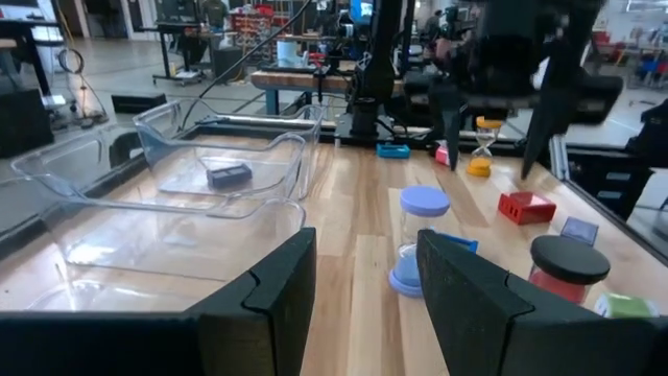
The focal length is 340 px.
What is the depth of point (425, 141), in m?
0.695
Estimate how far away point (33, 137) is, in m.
2.398
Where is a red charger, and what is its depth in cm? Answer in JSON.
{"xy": [525, 207], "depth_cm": 45.4}
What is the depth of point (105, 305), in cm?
28.2
